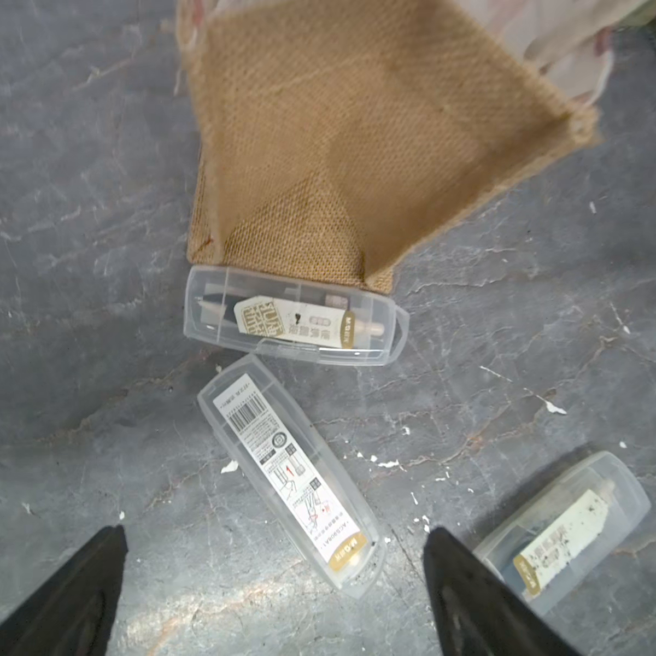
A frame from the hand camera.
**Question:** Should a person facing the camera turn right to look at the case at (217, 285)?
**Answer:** Yes

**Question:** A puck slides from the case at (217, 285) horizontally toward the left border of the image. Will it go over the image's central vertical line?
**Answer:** No

